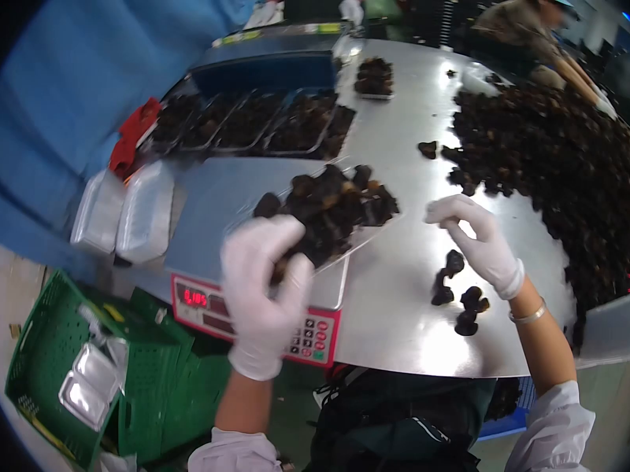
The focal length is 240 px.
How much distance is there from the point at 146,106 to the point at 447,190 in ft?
3.52

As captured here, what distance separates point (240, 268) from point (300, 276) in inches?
1.96

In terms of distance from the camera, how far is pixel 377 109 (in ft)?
1.83

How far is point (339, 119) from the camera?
526 millimetres

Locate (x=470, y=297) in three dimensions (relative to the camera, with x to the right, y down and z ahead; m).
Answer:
(0.266, 0.106, 0.344)

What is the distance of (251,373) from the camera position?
21.9cm

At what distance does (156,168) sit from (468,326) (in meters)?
0.76

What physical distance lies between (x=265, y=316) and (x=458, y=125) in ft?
2.01

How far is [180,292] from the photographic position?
1.225 ft

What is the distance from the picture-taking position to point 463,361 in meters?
0.31

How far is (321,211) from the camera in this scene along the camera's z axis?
0.28 metres

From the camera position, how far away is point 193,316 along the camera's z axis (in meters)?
0.37

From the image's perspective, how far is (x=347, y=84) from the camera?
608 millimetres

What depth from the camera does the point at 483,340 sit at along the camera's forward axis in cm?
31.2

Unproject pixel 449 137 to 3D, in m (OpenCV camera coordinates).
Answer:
(0.318, -0.240, 0.478)

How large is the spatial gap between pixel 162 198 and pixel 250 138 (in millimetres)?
254

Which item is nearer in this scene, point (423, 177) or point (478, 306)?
point (478, 306)

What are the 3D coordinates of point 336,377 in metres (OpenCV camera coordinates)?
(0.055, 0.393, 0.589)

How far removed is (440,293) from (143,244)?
61.1cm
